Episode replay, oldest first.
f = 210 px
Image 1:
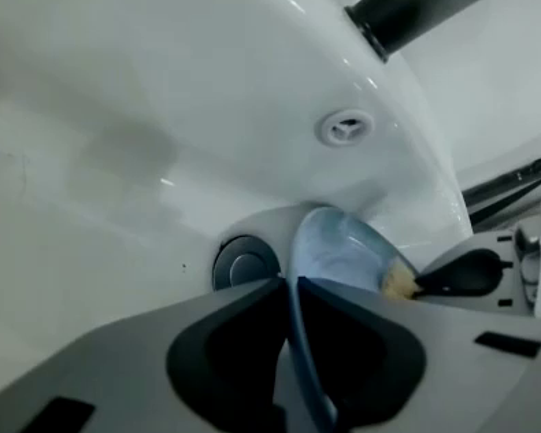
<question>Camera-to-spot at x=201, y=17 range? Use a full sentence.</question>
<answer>The camera sees the spot at x=201, y=17 at a depth of 5.0 centimetres.</answer>
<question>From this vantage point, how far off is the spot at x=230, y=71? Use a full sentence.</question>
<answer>The camera's distance to the spot at x=230, y=71 comes out to 7.2 centimetres.</answer>
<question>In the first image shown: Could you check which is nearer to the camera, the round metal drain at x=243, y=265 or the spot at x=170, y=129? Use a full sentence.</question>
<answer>In the depth comparison of the round metal drain at x=243, y=265 and the spot at x=170, y=129, the closer one is the spot at x=170, y=129.</answer>
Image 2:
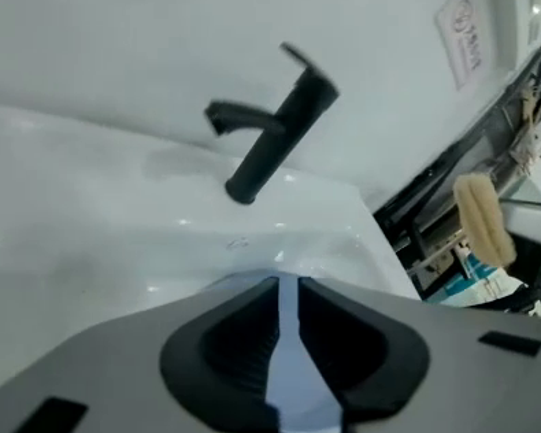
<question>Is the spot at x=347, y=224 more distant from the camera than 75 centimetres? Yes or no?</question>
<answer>no</answer>
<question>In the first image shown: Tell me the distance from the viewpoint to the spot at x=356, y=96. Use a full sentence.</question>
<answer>The camera sees the spot at x=356, y=96 at a depth of 8.8 centimetres.</answer>
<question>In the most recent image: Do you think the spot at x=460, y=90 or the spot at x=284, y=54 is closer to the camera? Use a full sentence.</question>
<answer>From the camera's viewpoint, the closer of the spot at x=460, y=90 and the spot at x=284, y=54 is the spot at x=284, y=54.</answer>
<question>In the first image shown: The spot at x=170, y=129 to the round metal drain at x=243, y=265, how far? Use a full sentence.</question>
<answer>A string stretched from the spot at x=170, y=129 to the round metal drain at x=243, y=265 would measure 10.7 centimetres.</answer>
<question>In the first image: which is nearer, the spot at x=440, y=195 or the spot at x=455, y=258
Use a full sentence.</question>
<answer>Of the spot at x=440, y=195 and the spot at x=455, y=258, the lower depth value goes to the spot at x=455, y=258.</answer>
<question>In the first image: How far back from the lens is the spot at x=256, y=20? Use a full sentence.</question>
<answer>In camera coordinates, the spot at x=256, y=20 has a depth of 5.4 centimetres.</answer>
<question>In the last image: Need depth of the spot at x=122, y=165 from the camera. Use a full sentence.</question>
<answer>The spot at x=122, y=165 sits 19.4 centimetres from the camera.</answer>
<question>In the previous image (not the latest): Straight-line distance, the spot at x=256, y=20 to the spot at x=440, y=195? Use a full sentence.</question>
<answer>The distance separating the spot at x=256, y=20 and the spot at x=440, y=195 is roughly 26.2 centimetres.</answer>
